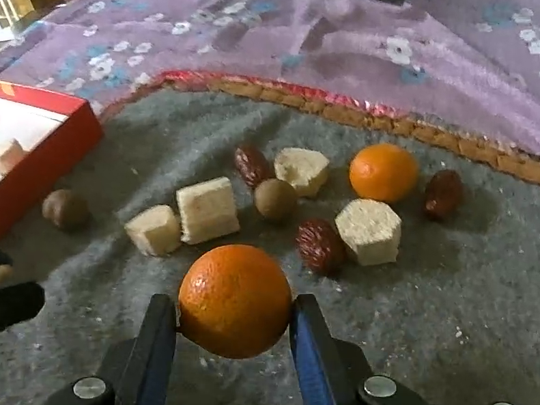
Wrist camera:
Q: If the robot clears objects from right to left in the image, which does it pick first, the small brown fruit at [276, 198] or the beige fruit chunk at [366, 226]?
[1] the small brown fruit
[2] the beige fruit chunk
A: [2] the beige fruit chunk
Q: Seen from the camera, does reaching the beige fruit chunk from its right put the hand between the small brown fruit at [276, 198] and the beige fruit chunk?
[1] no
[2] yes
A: [1] no
